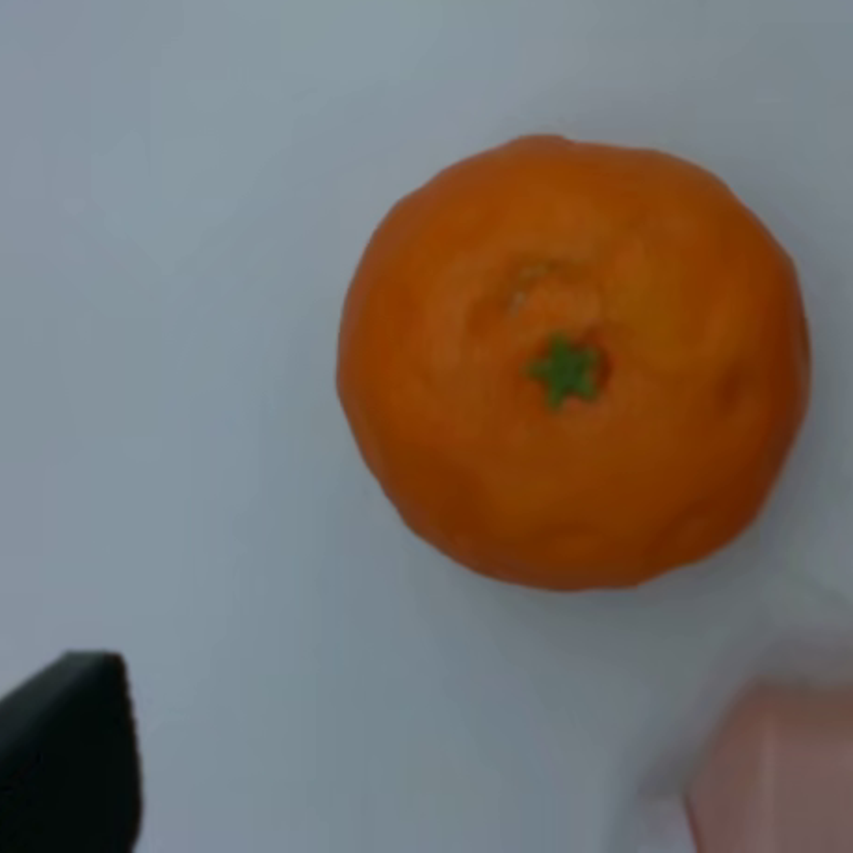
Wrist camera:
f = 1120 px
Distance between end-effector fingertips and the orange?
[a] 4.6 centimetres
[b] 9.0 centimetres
[a] 4.6 centimetres
